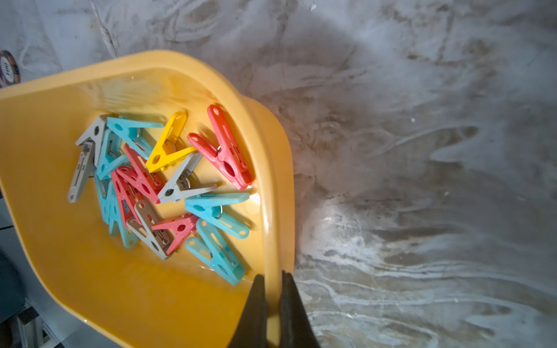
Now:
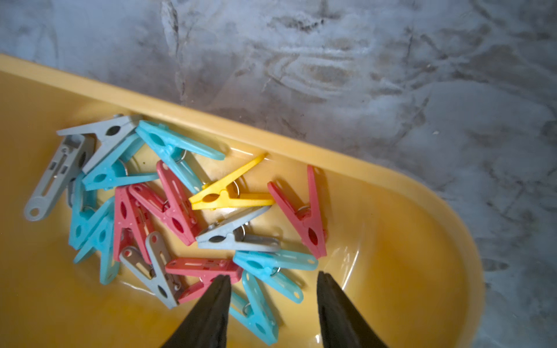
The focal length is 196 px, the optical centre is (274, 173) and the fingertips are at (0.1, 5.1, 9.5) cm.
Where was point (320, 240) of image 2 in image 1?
[235, 170]
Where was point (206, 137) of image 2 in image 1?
[150, 115]
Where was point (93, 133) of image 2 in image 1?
[89, 137]
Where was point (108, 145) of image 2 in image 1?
[98, 142]
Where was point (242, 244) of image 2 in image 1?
[186, 191]
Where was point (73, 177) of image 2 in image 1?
[92, 172]
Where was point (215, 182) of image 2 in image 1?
[155, 145]
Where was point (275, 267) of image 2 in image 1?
[214, 207]
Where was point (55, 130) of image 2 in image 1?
[74, 142]
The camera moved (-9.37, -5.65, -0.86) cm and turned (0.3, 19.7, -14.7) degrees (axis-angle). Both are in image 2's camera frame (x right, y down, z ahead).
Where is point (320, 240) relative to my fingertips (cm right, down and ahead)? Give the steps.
Same point in image 1: (235, 170)
Lens distortion: small
With the camera's turn undone = (235, 170) rotated by (-0.3, -19.7, 14.7) degrees = (160, 150)
Shift in x = 160 - 320 = -160 px
Pixels from centre = 160 - 274 = -114 px
Depth = (focal length * move right - pixels from centre * move ahead) / shift = (196 * (-9.37) - (-114) * (-0.86)) / (-160) = (-1836.52 - 98.04) / (-160) = -1934.56 / (-160) = 12.1 cm
Right of the camera ~ 2.8 cm
Down from the camera ~ 3.9 cm
From the fingertips = (right, down, depth) - fingertips = (2.8, 3.9, 12.1) - (0.1, 5.1, 9.5) = (2.7, -1.2, 2.6) cm
Between the fingers? no
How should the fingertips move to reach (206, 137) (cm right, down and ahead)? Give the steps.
Same point in image 1: (150, 115)
Lens distortion: small
With the camera's turn undone = (150, 115) rotated by (-0.3, -19.7, 14.7) degrees = (54, 46)
Shift in x = 54 - 206 = -152 px
Pixels from centre = 54 - 274 = -220 px
Depth = (focal length * move right - pixels from centre * move ahead) / shift = (196 * (-9.37) - (-220) * (-0.86)) / (-152) = (-1836.52 - 189.2) / (-152) = -2025.72 / (-152) = 13.3 cm
Right of the camera ~ -4.7 cm
Down from the camera ~ -2.3 cm
From the fingertips = (right, down, depth) - fingertips = (-4.7, -2.3, 13.3) - (0.1, 5.1, 9.5) = (-4.8, -7.4, 3.8) cm
Between the fingers? no
